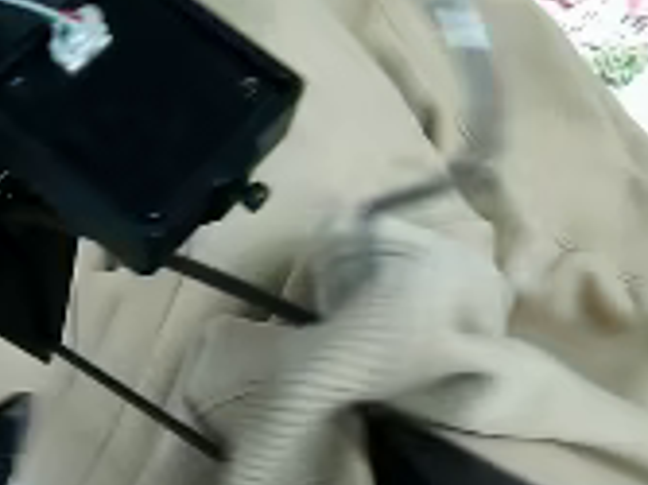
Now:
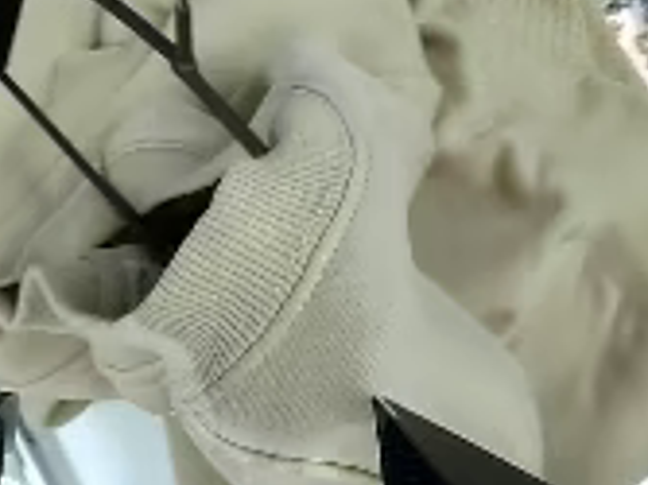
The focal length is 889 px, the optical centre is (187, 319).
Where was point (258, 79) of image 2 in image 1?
[307, 272]
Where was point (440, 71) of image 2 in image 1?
[483, 207]
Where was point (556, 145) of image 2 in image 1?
[637, 257]
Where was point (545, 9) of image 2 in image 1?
[576, 123]
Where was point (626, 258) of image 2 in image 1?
out of view
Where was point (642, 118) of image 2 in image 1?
out of view
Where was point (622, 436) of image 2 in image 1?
out of view
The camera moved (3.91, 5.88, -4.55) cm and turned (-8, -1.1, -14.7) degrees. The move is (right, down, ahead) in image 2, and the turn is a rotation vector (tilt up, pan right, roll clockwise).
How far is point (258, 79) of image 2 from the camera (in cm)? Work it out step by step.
In image 1: (307, 272)
Lens distortion: small
Without the rotation = (307, 272) rotated by (8, 1.1, 14.7) degrees = (350, 182)
Shift in y = 182 − 79 = 103 px
Pixels from centre = 182 − 319 = -137 px
Depth = (focal length × move down − pixels from centre × move ahead) ÷ shift = (889 × 5.88 − (-137) × (-4.55)) ÷ 103 = (5227.32 − 623.35) ÷ 103 = 4603.97 ÷ 103 = 44.7 cm
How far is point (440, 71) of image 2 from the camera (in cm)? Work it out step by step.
In image 1: (483, 207)
Lens distortion: small
Without the rotation = (483, 207) rotated by (8, 1.1, 14.7) degrees = (544, 162)
Shift in x = 544 − 440 = 104 px
Pixels from centre = 544 − 187 = 357 px
Depth = (focal length × move right − pixels from centre × move ahead) ÷ shift = (889 × 3.91 − 357 × (-4.55)) ÷ 104 = (3475.99 − (-1624.35)) ÷ 104 = 5100.34 ÷ 104 = 49.0 cm
